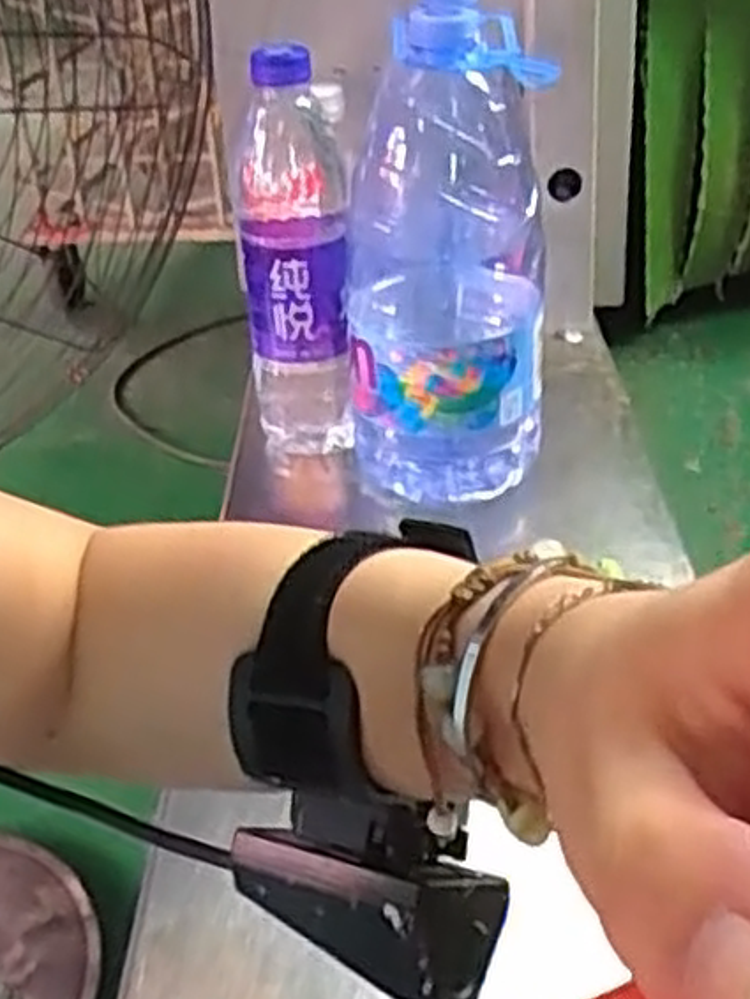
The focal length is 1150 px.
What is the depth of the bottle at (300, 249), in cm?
63.9
